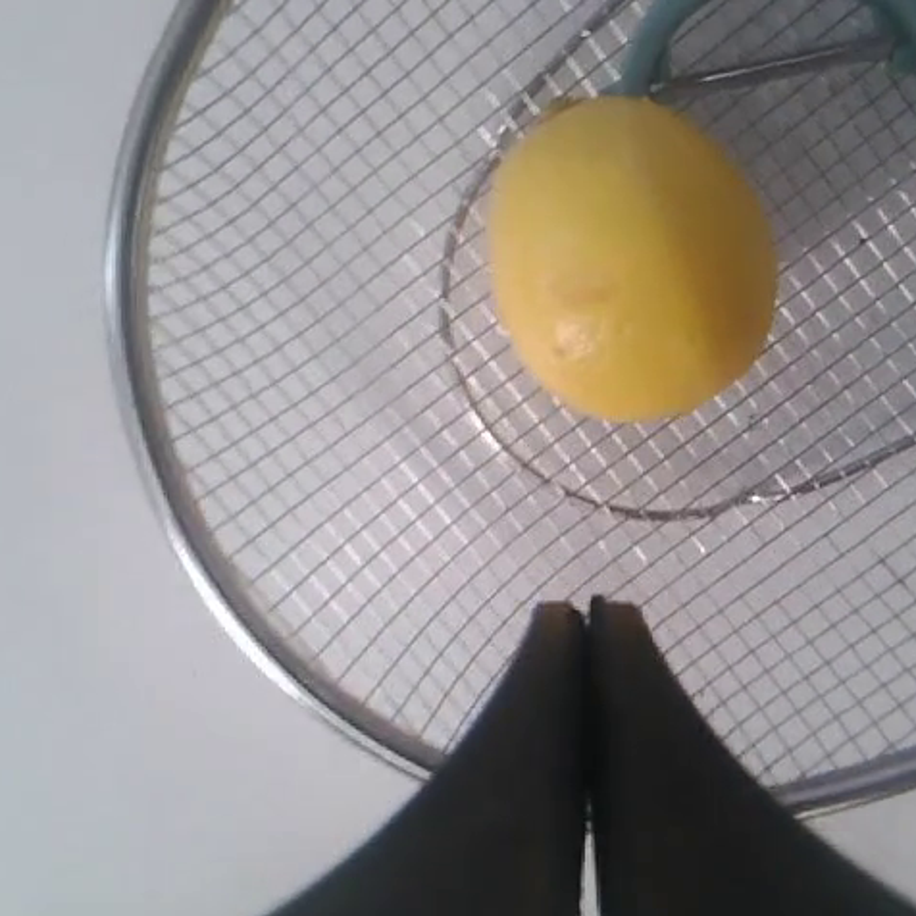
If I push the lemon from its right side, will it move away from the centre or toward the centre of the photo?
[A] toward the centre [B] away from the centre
A
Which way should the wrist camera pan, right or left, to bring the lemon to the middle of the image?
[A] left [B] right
B
